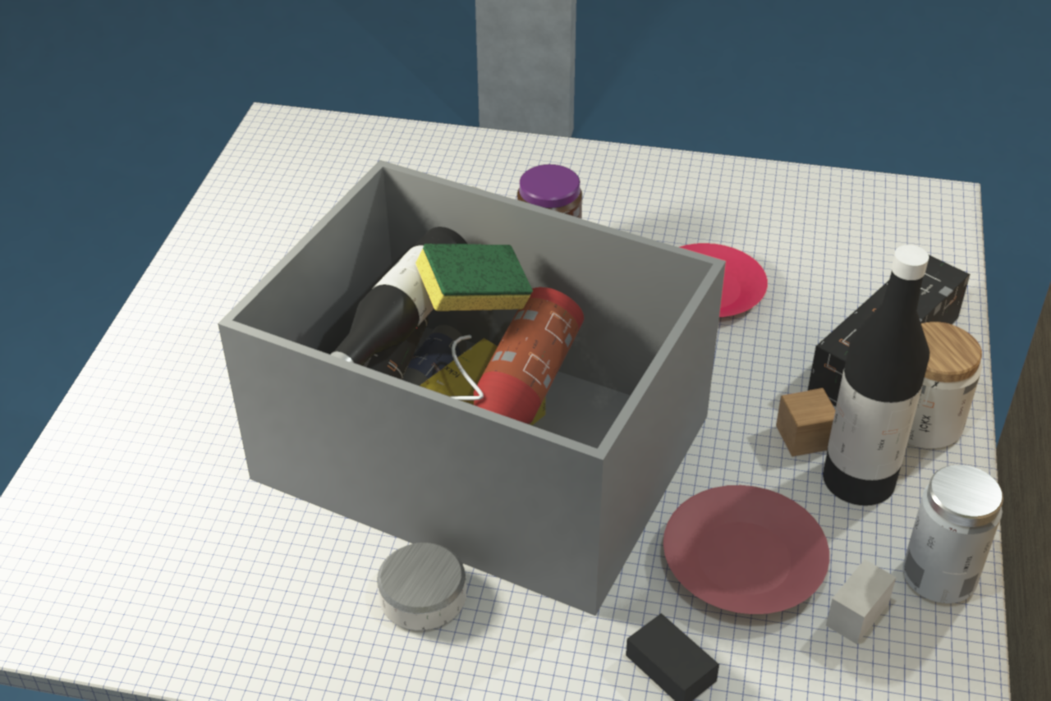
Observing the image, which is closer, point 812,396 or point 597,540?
point 597,540

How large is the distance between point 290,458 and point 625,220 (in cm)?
60.2

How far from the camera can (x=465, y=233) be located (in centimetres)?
150.9

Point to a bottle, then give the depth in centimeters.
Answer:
(530, 355), 140.4 centimeters

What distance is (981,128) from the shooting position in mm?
3490

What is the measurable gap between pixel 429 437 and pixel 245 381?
0.679ft

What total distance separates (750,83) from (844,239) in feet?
6.50

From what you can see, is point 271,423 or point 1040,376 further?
point 1040,376

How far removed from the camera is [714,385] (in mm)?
1566

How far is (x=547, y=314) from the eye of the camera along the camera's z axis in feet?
4.69

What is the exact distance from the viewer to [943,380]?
4.663 feet

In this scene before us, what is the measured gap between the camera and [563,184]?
5.335 ft

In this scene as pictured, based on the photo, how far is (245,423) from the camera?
1401 millimetres

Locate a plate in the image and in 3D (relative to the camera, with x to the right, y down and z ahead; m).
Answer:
(746,549), at (0.221, 0.199, 1.386)

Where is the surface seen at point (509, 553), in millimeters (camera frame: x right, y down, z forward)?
(-15, 195, 1332)

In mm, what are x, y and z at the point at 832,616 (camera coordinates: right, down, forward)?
(290, 250, 1307)

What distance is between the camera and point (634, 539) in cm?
138.5

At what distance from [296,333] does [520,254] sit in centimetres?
25.3

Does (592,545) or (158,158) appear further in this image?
(158,158)
